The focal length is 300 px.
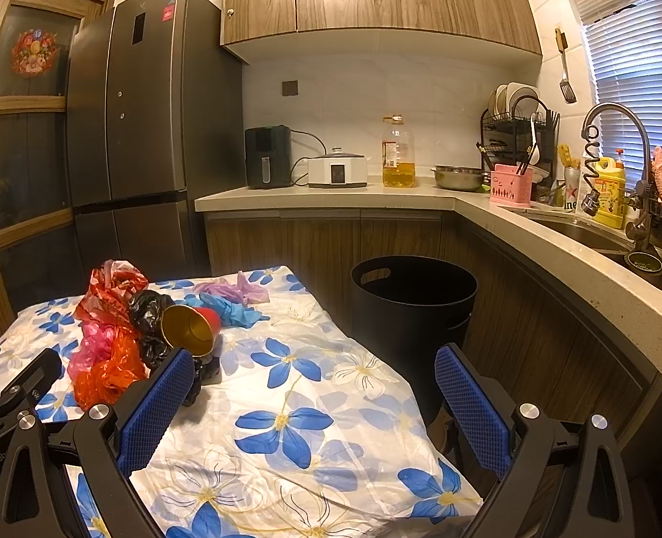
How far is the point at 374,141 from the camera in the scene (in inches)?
56.70

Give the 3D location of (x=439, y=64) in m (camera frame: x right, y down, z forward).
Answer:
(0.604, -1.095, 1.246)

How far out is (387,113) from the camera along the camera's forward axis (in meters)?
1.385

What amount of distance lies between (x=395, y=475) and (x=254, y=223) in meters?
0.993

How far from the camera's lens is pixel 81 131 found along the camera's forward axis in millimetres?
864

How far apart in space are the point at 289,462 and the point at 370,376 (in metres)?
0.168

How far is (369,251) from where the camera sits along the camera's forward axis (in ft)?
3.530

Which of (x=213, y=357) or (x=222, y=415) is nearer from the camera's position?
(x=222, y=415)

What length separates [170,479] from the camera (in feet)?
0.676

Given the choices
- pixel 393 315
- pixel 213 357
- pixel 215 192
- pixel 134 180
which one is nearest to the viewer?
pixel 213 357

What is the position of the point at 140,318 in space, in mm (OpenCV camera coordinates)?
(-267, 70, 351)

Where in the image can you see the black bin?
(413,300)

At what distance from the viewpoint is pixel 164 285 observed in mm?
645

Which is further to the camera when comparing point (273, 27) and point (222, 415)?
point (273, 27)

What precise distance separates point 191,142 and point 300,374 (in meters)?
1.013

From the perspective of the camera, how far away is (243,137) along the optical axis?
4.813 feet

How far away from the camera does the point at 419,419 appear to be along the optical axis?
0.304 meters

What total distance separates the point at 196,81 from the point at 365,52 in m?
0.887
